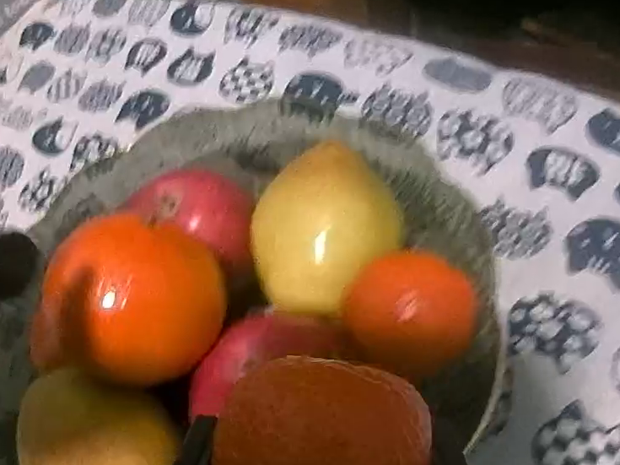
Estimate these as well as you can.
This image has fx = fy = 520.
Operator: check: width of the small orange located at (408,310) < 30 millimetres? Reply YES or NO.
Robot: NO
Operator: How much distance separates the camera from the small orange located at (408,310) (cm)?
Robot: 16.8 centimetres
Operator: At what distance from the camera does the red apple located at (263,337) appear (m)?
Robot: 0.180 metres
